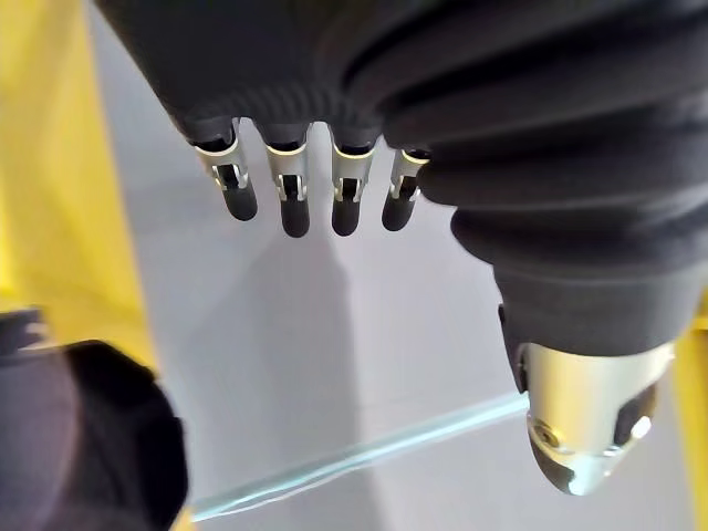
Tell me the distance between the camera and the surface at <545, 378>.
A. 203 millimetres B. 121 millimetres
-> B.
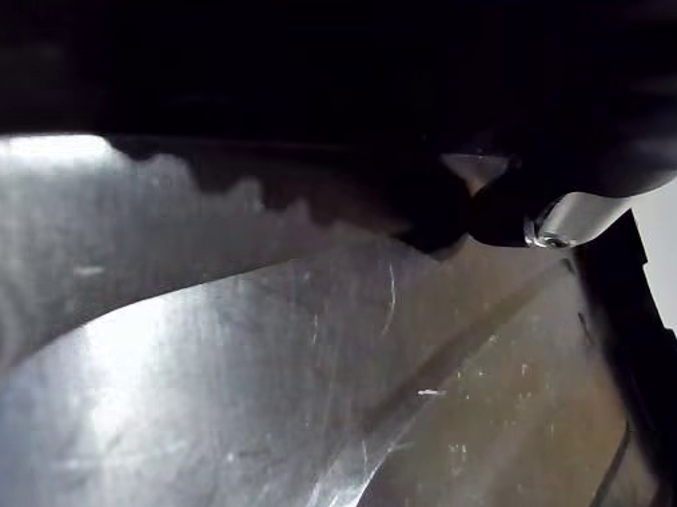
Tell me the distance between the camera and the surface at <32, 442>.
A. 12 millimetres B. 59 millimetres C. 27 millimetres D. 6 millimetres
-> B.
